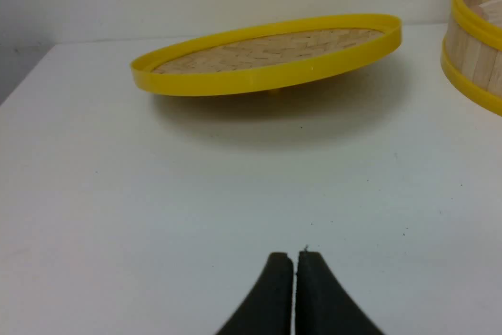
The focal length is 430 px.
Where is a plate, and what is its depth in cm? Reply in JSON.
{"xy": [271, 56], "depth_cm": 48.3}
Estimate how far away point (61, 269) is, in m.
0.296
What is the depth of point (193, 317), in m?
0.263
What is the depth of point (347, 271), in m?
0.282
